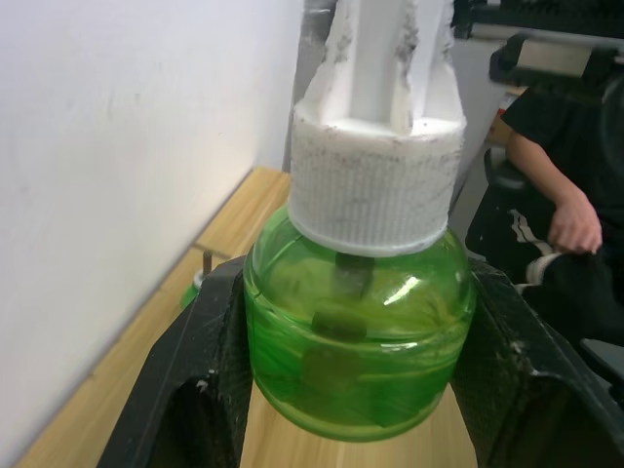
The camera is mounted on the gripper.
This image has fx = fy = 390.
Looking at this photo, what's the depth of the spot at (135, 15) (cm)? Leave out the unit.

24.2

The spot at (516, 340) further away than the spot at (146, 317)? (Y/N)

N.

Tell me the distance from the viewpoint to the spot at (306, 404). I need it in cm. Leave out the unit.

7.1

